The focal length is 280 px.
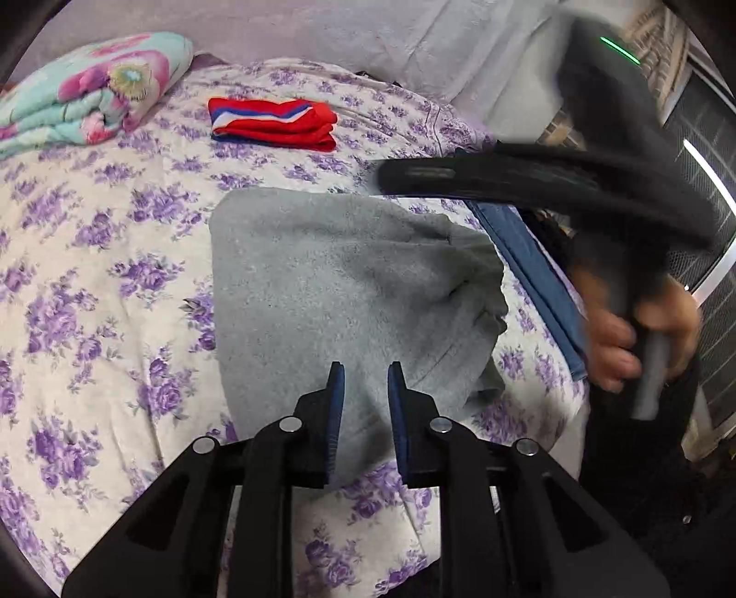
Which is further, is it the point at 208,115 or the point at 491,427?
the point at 208,115

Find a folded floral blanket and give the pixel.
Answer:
[87, 87]

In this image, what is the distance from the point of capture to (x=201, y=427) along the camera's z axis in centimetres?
14.3

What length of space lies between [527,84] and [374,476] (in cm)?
126.1

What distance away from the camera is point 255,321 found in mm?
164

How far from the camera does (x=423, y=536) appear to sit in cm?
15.4

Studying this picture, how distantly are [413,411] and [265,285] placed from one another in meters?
0.13

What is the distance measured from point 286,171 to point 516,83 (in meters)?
1.04

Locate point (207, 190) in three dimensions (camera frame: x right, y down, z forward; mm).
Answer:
(-179, -127, 266)

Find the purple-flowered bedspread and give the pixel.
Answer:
(101, 285)

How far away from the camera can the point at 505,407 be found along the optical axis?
0.27 metres

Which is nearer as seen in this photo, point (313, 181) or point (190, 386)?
point (190, 386)

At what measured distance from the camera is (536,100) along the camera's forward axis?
72.2cm

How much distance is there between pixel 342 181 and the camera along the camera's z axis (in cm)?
40.2

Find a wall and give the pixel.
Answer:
[321, 27]

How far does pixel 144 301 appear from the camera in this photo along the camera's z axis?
6.63 inches

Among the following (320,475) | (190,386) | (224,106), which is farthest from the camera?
(224,106)

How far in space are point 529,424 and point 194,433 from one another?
0.33 m

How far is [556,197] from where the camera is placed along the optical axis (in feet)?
0.22

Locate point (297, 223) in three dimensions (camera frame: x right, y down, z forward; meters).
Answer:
(-0.055, -0.065, 0.220)
